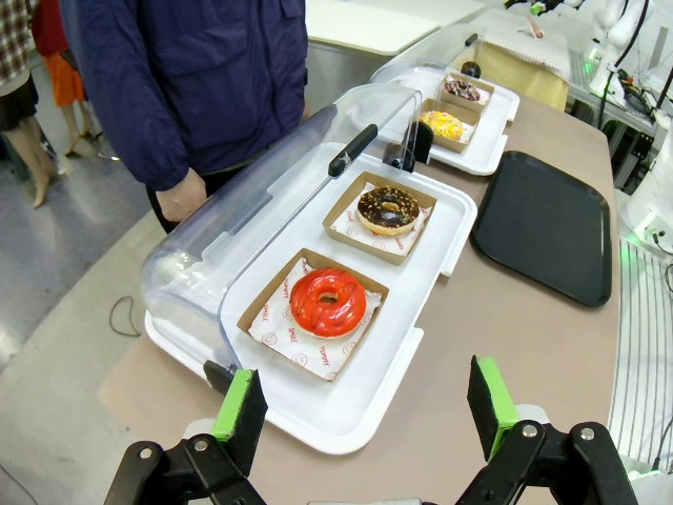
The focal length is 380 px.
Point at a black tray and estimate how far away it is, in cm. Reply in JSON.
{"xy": [543, 221], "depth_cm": 61.8}
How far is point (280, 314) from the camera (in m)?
0.463
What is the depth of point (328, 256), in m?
0.533
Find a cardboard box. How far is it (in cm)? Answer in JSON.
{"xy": [426, 200], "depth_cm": 59.0}
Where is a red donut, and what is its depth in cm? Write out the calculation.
Pixel: (328, 302)
Edges: (290, 302), (365, 302)
Size in the image = 365 - 290 = 75 px
Actual size ≈ 8.9 cm
Distance from the camera = focal length · actual size / size in the image = 380 · 8.9 / 75 = 45.1 cm
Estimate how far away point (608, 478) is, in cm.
6.8
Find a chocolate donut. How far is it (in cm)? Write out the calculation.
Pixel: (389, 210)
Edges: (358, 210), (419, 210)
Size in the image = 419 - 358 = 61 px
Actual size ≈ 9.4 cm
Distance from the camera = focal length · actual size / size in the image = 380 · 9.4 / 61 = 58.6 cm
